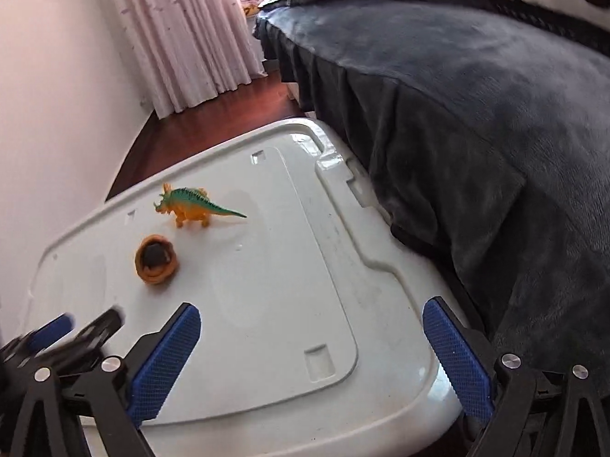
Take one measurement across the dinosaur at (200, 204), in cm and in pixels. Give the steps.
True span ≈ 4.0 cm
Edges: (198, 222), (203, 188)
Span in the image = √((203 - 198)² + (222 - 188)²) = 34 px
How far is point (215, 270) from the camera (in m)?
0.274
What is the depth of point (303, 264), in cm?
25.2
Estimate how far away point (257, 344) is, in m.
0.212
